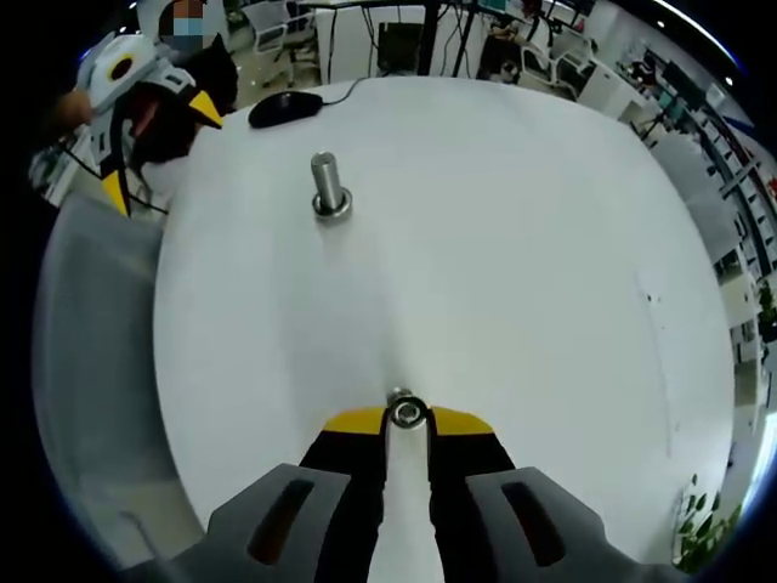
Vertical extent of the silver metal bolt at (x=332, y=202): 7 centimeters.
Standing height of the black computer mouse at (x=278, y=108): 3 centimeters.
